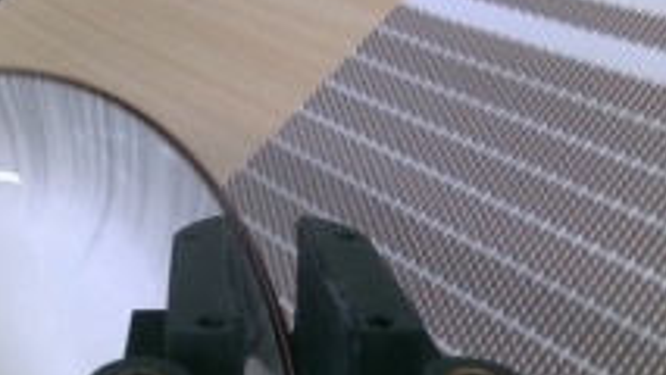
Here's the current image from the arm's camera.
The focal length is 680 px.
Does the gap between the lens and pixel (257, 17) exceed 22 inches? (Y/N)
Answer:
N.
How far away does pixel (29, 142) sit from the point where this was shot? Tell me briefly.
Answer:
Pixel (29, 142) is at a depth of 6.1 inches.
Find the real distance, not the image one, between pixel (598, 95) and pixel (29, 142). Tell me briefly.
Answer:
Measured point to point, pixel (598, 95) and pixel (29, 142) are 5.7 inches apart.
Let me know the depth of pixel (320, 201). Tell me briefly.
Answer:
The estimated depth of pixel (320, 201) from the camera is 7.3 inches.
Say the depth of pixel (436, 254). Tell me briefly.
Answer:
Pixel (436, 254) sits 6.7 inches from the camera.
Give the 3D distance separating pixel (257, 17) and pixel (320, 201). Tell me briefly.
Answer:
As the crow flies, pixel (257, 17) to pixel (320, 201) is 3.3 inches.
